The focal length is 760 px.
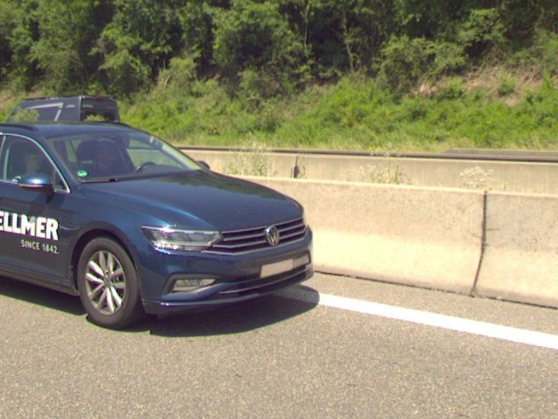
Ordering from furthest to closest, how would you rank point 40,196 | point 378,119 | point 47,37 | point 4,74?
point 4,74, point 47,37, point 378,119, point 40,196

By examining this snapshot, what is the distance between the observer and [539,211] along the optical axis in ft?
20.4

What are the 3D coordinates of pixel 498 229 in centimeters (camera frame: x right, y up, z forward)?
(177, -14, 644)

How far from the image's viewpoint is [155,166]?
7.25m

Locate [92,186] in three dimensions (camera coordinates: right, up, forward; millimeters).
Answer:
(-1472, 171, 5949)

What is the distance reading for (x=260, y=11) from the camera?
41.8 m

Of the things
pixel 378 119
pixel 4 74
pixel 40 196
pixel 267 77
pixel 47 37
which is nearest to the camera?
pixel 40 196

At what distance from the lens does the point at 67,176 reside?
6142 mm

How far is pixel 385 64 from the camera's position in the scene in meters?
40.7

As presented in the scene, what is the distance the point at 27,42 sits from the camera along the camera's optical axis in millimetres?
58860

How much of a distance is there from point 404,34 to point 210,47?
1590 cm

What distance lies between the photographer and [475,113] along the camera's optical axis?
34.6 metres

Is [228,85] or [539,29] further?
[228,85]

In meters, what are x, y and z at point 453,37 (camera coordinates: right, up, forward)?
(8.81, 8.47, 38.77)

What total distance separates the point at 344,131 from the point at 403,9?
296 inches

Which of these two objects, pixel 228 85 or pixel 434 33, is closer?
pixel 434 33

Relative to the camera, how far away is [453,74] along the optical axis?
39082 mm

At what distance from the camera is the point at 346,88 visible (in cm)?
4091

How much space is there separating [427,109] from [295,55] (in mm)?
10120

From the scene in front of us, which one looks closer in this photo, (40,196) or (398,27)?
(40,196)

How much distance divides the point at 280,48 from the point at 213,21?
8381 millimetres

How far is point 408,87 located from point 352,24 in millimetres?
7391

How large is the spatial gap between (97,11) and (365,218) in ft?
164
